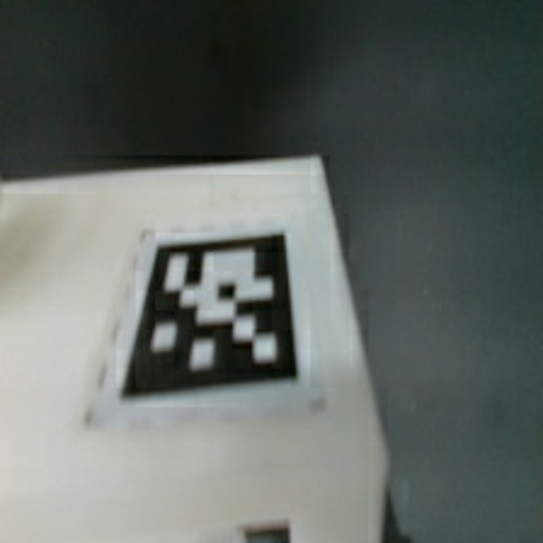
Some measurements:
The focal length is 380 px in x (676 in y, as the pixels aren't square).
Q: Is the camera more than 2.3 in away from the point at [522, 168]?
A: yes
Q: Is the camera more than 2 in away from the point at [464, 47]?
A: yes
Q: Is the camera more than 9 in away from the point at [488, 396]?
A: no
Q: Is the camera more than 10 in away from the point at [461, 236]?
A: no
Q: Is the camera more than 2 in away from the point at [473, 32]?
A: yes
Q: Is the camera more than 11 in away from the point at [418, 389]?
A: no
